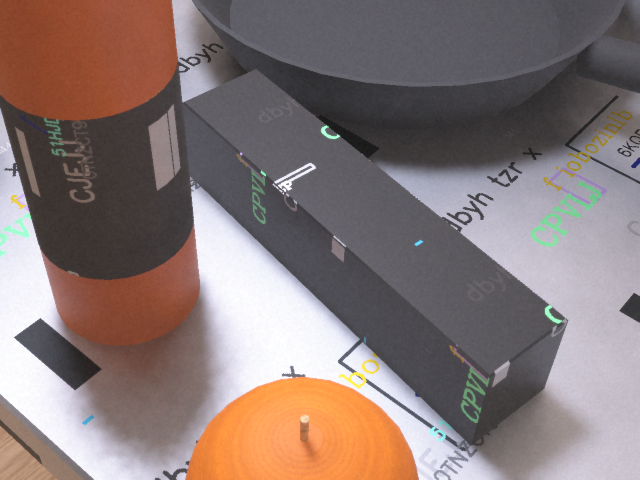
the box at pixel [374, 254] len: 18.9 cm
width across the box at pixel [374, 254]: 5.9 cm
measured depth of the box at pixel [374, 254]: 35.0 cm
